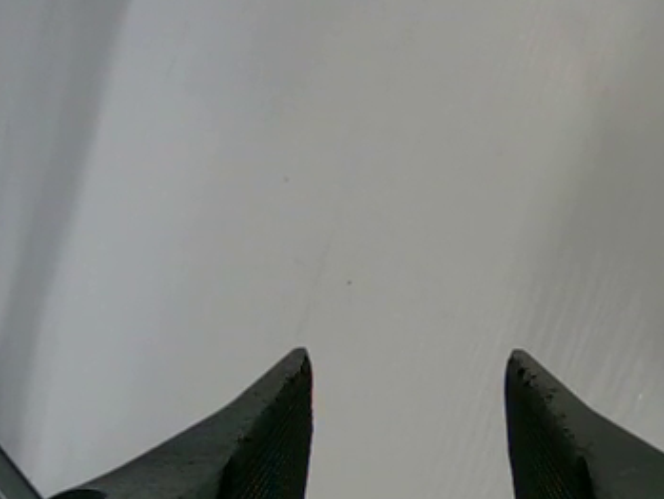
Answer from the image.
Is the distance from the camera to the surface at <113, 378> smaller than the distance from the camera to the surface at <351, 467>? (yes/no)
No
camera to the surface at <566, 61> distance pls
Approx. 291 millimeters
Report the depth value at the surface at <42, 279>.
Approx. 549 millimeters
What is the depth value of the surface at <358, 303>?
Approx. 348 millimeters
